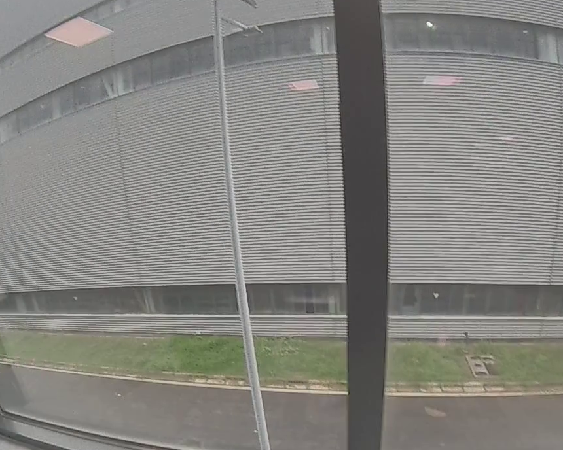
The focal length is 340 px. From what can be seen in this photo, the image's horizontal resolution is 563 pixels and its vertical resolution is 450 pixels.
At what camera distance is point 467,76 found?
0.546 metres

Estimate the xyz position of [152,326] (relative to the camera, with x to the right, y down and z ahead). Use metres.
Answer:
(-0.321, 0.235, 0.790)

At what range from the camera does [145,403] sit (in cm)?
84.0

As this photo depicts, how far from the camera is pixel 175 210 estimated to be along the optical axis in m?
0.726

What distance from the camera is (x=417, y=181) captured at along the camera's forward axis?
0.595 meters

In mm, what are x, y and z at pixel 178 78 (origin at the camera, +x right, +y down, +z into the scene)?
(-204, -298, 677)

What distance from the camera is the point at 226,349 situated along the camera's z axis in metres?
0.750

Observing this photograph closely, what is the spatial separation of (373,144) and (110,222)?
61.2cm

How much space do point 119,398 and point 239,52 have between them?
0.932m

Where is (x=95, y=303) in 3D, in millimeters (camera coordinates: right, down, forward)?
(-491, 182, 823)

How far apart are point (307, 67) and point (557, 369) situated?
0.819 metres

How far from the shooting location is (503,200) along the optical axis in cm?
56.7

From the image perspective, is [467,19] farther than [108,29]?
No

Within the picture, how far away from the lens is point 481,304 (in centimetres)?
60.3

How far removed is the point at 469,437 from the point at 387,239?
581 mm

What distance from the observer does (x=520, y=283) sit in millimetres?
580

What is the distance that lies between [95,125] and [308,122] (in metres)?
0.476

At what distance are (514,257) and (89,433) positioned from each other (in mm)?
1325

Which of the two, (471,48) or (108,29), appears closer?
(471,48)

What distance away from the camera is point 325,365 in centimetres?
69.8

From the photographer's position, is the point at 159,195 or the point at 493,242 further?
the point at 159,195
